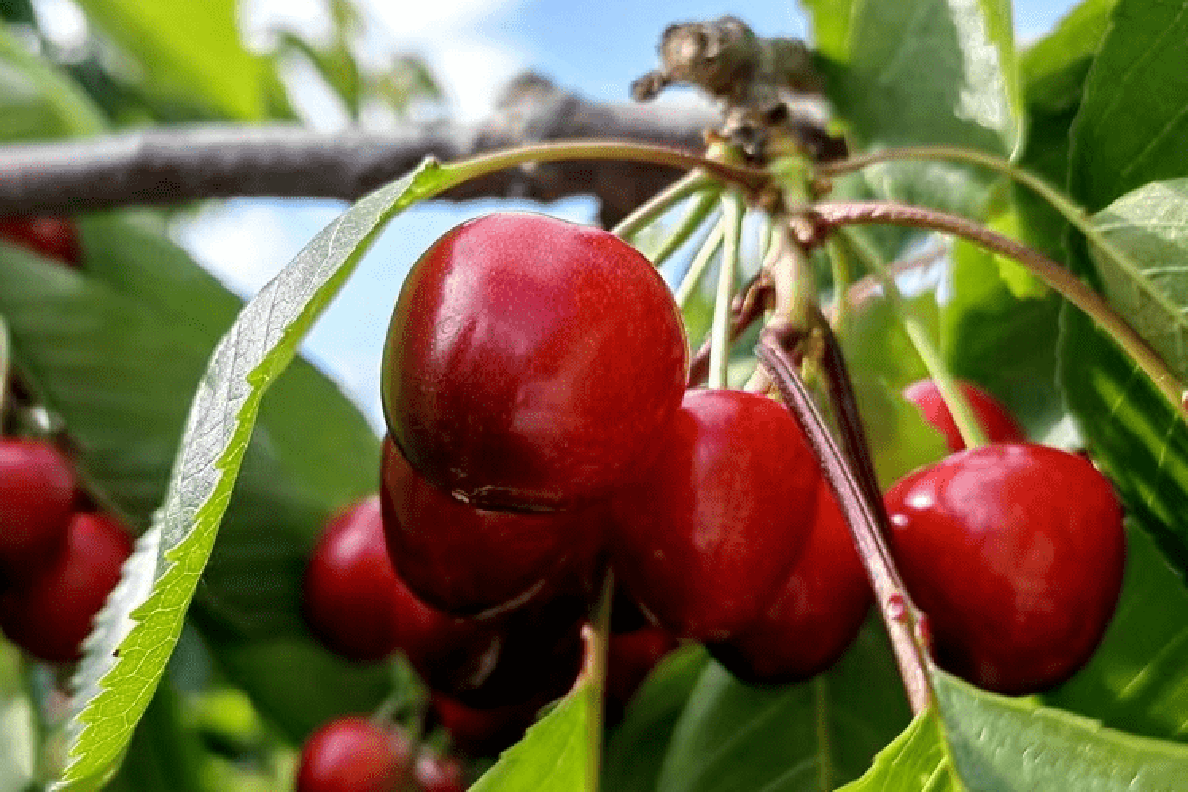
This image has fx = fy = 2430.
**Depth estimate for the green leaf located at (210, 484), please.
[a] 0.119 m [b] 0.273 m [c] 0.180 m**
c

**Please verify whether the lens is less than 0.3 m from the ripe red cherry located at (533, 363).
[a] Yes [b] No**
a

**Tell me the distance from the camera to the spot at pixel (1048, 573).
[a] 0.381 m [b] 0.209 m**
b

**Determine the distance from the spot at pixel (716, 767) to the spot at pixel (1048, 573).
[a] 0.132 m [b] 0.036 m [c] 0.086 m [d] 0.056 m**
d

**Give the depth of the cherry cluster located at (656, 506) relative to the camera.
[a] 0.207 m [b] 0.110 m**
a

